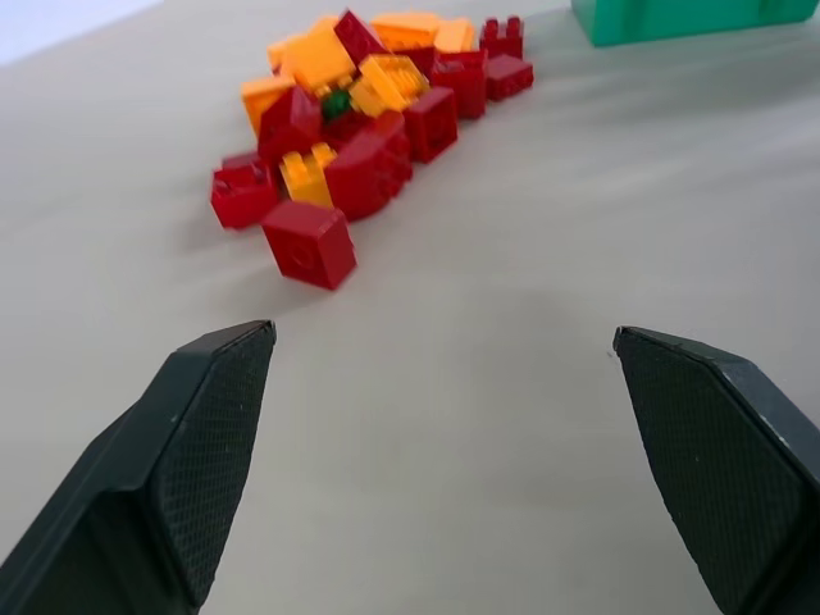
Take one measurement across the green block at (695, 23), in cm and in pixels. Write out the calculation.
Actual size ≈ 13.3 cm
Edge pixels: (581, 23), (783, 23)
Size in the image = 783 − 581 = 202 px
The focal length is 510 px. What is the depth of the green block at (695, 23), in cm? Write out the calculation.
Distance = focal length × actual size ÷ size in the image = 510 × 13.3 ÷ 202 = 33.6 cm
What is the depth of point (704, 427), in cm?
7.3
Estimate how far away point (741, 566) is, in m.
0.065
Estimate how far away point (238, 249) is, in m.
0.243
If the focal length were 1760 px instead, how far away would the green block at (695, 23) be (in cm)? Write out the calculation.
Distance = focal length × actual size ÷ size in the image = 1760 × 13.3 ÷ 202 = 115.9 cm
